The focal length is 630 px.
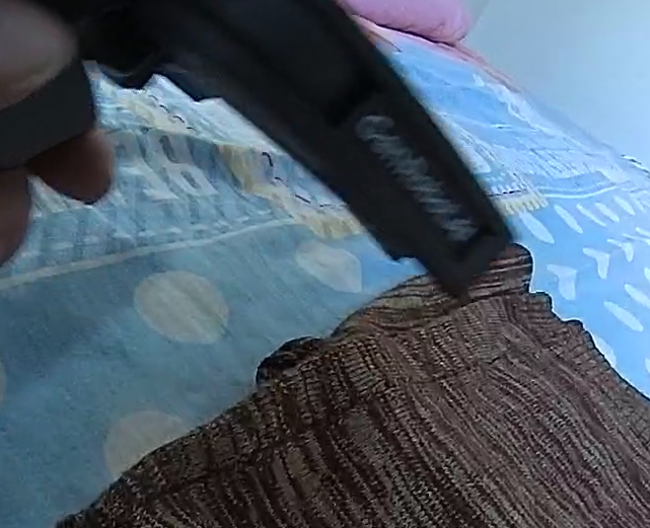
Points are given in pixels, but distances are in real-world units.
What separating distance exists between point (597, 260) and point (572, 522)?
0.297 meters

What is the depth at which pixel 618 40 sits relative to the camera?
1992 mm

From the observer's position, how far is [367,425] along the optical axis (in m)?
0.165

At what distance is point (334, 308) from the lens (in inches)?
8.54

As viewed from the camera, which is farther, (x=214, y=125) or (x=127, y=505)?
(x=214, y=125)

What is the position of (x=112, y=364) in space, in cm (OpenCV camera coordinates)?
(-5.5, 2.4, 15.2)

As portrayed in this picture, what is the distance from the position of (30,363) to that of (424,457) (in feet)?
0.358

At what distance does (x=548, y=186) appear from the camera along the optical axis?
52.9 cm

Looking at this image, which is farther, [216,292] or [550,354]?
[550,354]

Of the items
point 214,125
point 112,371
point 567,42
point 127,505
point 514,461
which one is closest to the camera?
point 127,505

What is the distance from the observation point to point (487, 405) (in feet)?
0.665

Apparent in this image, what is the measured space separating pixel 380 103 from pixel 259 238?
14.1cm

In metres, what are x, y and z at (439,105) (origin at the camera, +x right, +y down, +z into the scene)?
(0.108, -0.158, 0.588)

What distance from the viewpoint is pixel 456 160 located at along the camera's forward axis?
4.29 inches

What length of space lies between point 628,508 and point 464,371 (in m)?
0.080

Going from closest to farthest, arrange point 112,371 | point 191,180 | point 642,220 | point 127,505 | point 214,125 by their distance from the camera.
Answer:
point 127,505 → point 112,371 → point 191,180 → point 214,125 → point 642,220

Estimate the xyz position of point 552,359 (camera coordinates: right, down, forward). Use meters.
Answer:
(0.097, 0.037, 0.252)

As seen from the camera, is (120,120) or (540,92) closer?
(120,120)

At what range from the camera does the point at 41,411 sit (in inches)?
5.14

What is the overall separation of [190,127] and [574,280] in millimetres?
245

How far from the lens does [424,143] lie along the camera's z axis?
0.105 metres

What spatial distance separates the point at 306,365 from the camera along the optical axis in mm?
168

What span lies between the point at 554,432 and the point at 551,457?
0.047ft
